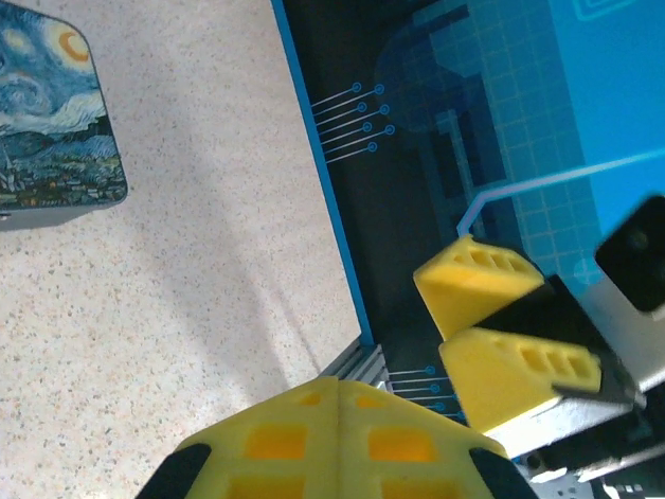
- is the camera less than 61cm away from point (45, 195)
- Yes.
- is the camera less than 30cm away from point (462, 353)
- Yes.
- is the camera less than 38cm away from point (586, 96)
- No.
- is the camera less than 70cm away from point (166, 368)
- Yes.
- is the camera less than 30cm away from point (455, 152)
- No.
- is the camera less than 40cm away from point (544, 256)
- No.
